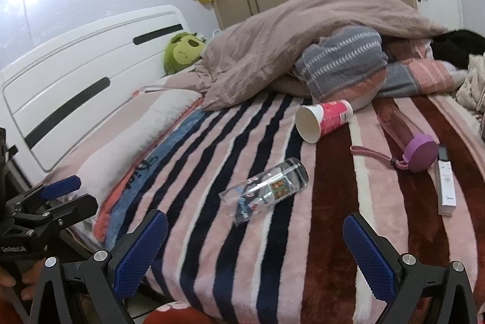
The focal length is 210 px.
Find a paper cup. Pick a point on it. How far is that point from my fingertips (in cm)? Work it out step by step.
Where the fingertips would meet: pixel (255, 210), depth ≈ 12.9 cm
Paper cup: pixel (315, 121), depth ≈ 40.4 cm
Ahead = object depth − fingertip depth = 40.4 − 12.9 = 27.5 cm
Right of the fingertips ≈ 12.3 cm
Down from the fingertips ≈ -9.9 cm
Total distance = √(ahead² + right² + down²) = √(27.5² + 12.3² + (-9.9)²) = 31.7 cm
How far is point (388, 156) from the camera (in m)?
0.32
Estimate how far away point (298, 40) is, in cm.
55.2
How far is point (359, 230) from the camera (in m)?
0.09
